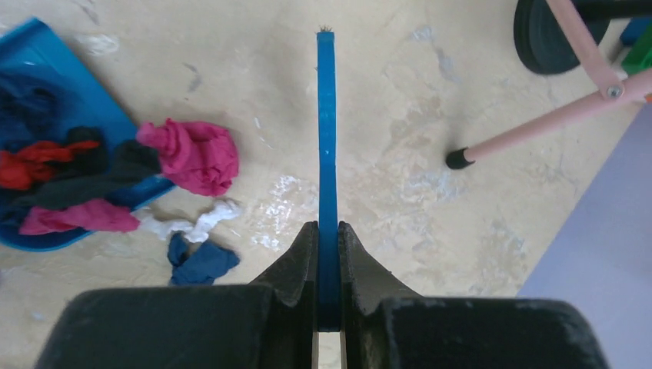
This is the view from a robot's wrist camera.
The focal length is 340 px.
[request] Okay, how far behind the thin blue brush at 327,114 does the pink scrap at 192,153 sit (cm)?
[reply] 7.8 centimeters.
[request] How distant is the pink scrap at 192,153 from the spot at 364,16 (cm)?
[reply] 17.0 centimeters.
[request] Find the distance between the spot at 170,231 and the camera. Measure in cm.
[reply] 27.0 centimeters.
